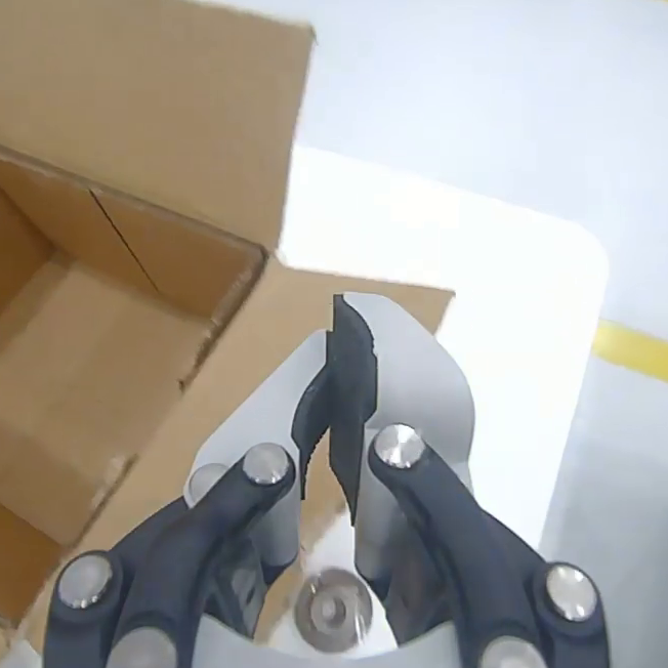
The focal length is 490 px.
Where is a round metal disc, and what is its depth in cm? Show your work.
Location: (332, 610)
Opposite edges: (301, 589), (366, 632)
Span in pixels = sqrt((366 - 301)^2 + (632 - 589)^2) = 78 px
Physical span ≈ 5.4 cm
Depth = focal length * physical span / span in pixels = 490 * 5.4 / 78 = 33.9 cm
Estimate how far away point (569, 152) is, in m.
1.38
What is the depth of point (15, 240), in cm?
44.9
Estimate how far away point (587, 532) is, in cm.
92.9
